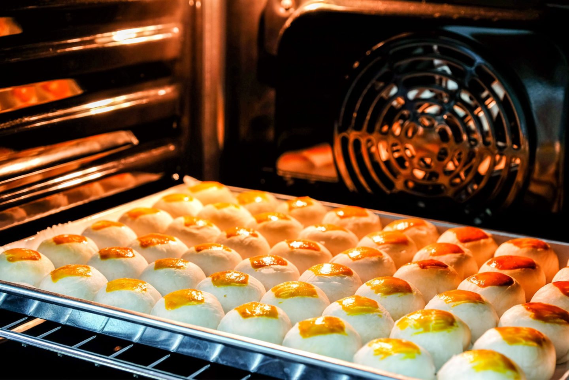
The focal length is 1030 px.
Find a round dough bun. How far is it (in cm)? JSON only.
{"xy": [434, 333], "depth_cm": 67.2}
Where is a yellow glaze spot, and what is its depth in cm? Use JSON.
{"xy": [428, 321], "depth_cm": 68.1}
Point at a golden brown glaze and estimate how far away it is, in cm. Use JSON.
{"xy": [491, 279], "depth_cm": 75.5}
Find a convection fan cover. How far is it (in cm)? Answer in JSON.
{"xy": [431, 124], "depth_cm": 86.6}
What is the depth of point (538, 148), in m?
0.819
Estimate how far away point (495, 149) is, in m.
0.840
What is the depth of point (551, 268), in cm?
81.5
